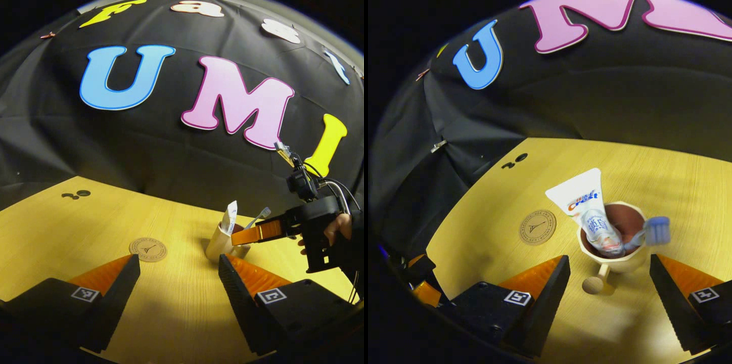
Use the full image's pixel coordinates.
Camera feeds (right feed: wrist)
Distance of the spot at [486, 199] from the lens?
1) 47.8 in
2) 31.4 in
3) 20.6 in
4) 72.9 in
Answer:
3
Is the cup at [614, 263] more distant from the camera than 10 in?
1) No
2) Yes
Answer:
1
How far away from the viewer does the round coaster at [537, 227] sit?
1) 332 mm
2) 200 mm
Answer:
1
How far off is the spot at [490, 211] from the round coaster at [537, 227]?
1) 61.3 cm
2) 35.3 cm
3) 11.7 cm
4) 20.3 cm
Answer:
4
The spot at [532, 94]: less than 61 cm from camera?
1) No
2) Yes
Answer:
2
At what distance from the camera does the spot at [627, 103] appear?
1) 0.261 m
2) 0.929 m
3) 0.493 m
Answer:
1
